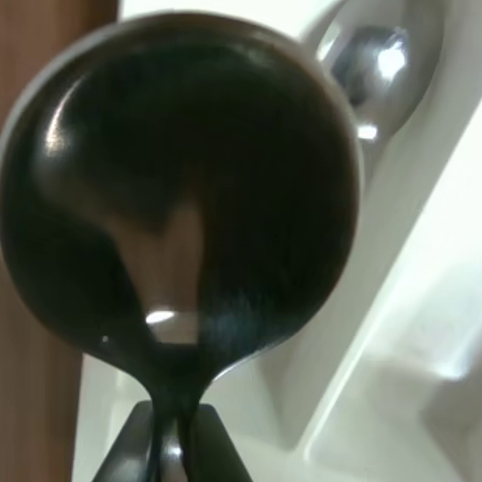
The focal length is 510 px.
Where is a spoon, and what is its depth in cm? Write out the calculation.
Position in the image: (380, 42)
Edge pixels: (325, 29), (424, 95)
Span in pixels = √((424 − 325)² + (95 − 29)²) = 119 px
Real span ≈ 4.5 cm
Distance = focal length × real span / span in pixels = 510 × 4.5 / 119 = 19.3 cm
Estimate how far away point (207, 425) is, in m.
0.081
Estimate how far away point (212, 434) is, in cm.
7.7
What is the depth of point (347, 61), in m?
0.194
